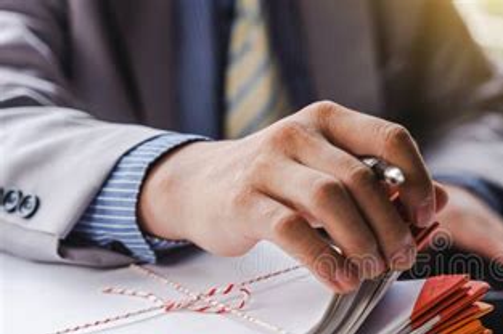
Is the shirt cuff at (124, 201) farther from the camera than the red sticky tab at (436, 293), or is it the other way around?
Of the shirt cuff at (124, 201) and the red sticky tab at (436, 293), the one sitting further away is the shirt cuff.
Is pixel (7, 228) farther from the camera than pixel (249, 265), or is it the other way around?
Of pixel (7, 228) and pixel (249, 265), the one sitting further away is pixel (7, 228).
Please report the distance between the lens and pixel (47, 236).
From the look of it, pixel (47, 236) is 813 mm from the camera.
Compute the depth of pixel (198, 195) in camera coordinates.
The distance between the camera and pixel (198, 195) comes out to 714 mm.
